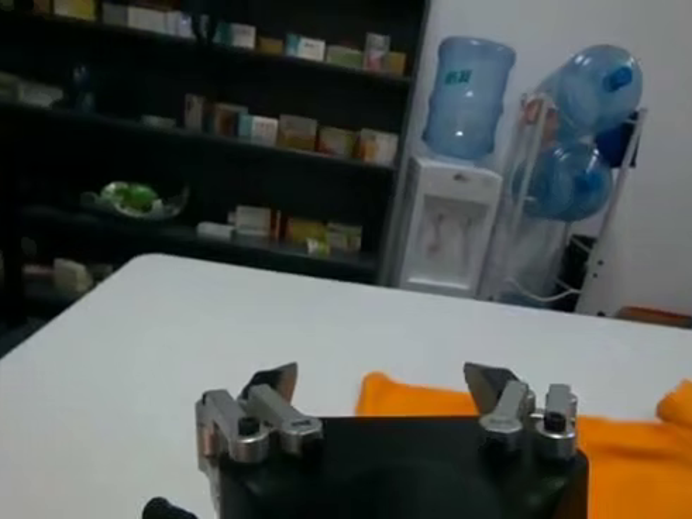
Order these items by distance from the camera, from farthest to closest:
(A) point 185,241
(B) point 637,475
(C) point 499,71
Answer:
1. (A) point 185,241
2. (C) point 499,71
3. (B) point 637,475

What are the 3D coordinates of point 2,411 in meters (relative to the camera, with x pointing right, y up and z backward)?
(-0.257, -0.113, -0.353)

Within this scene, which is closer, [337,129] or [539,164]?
[539,164]

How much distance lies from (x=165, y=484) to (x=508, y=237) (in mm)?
1611

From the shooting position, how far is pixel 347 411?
40.9 centimetres

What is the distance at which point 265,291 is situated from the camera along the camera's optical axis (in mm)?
621

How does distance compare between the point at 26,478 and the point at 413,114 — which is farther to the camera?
the point at 413,114

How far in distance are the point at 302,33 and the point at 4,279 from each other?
1.47 m

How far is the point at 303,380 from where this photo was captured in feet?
1.46

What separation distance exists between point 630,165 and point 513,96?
53.0 centimetres

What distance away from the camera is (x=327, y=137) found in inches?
72.16

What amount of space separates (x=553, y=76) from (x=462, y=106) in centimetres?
36.2

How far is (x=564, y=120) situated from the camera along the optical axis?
1.59 meters

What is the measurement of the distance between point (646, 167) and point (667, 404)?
1.83 meters

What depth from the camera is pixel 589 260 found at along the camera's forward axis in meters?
1.76

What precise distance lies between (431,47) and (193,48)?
933 mm

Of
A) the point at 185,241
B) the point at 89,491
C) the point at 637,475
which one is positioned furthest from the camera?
the point at 185,241

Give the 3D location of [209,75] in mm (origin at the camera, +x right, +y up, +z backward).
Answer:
(-543, 731, -1864)

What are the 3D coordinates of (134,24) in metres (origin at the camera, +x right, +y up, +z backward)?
(-0.737, 0.818, -1.641)

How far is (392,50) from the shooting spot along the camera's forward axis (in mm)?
1806

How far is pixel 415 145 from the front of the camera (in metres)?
1.86

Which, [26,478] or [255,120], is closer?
[26,478]

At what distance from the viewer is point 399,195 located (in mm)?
1860
